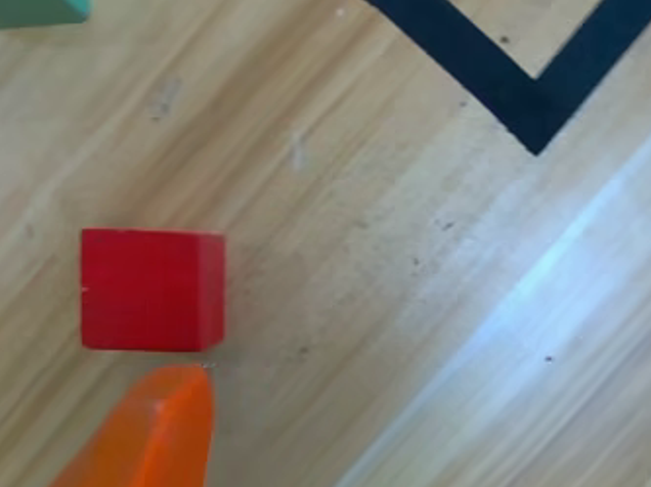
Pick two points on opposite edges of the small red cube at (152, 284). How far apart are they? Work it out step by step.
Actual span ≈ 3.9 cm
Opposite edges: (152, 231), (152, 351)
Span in the image = 351 - 231 = 120 px
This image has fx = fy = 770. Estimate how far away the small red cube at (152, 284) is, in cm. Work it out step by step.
Depth = focal length · actual span / span in the image = 770 · 3.9 / 120 = 25.0 cm
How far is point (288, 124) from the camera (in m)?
0.287
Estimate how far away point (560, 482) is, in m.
0.302
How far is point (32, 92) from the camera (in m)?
0.284
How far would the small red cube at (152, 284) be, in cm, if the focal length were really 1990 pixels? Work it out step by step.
Depth = focal length · actual span / span in the image = 1990 · 3.9 / 120 = 64.7 cm
